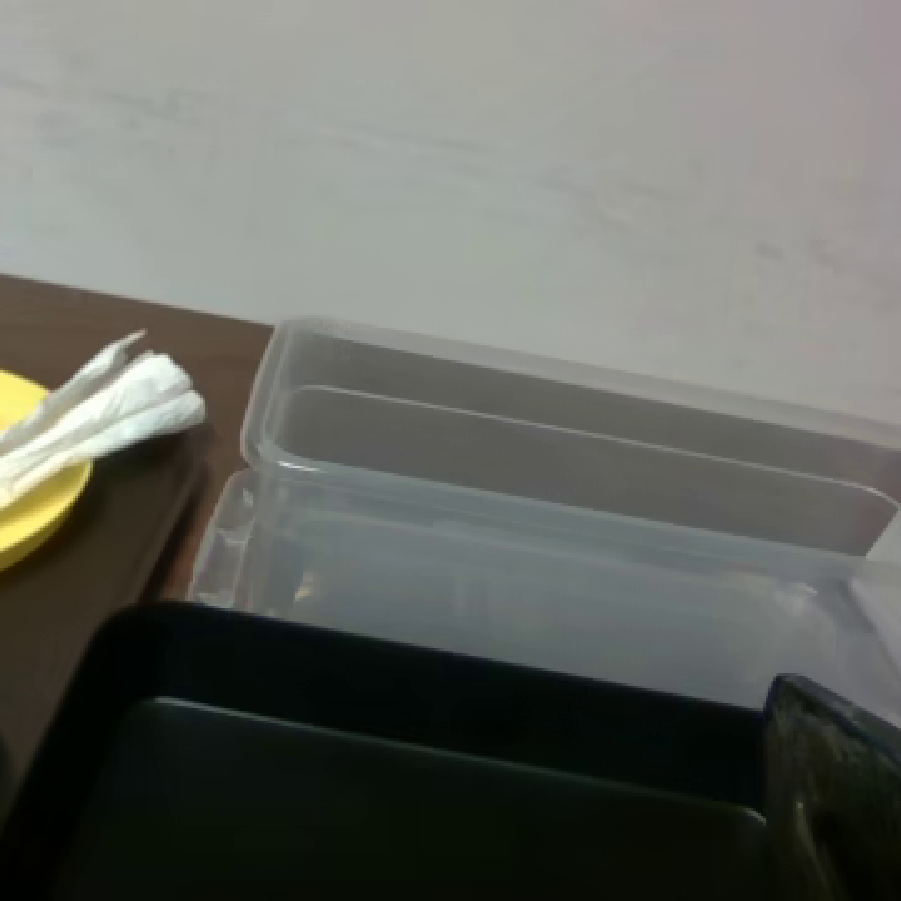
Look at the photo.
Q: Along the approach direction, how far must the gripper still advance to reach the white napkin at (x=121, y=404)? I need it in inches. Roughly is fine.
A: 12
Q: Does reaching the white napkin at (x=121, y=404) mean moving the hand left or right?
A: left
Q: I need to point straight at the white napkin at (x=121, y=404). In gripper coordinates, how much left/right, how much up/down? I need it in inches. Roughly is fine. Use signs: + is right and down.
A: -4, 3
